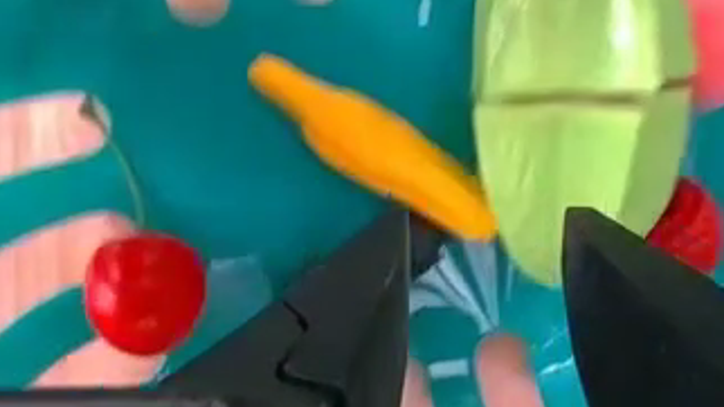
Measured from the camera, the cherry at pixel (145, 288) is 15 cm away.
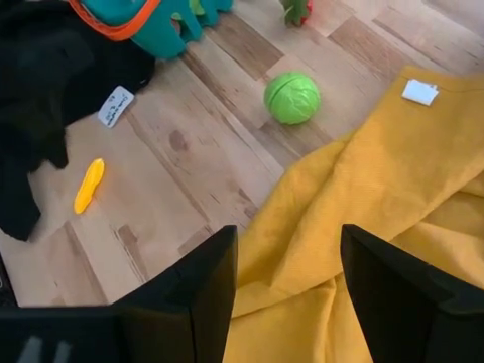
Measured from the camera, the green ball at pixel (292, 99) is 30 cm away.
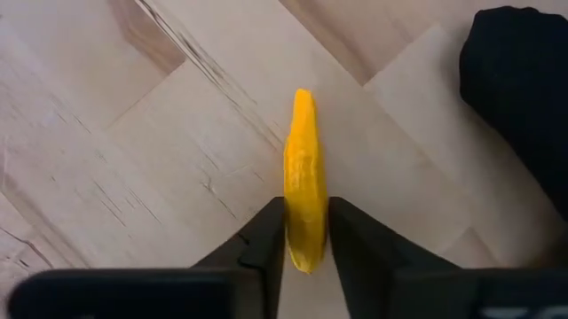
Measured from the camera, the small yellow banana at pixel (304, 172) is 10 cm away.
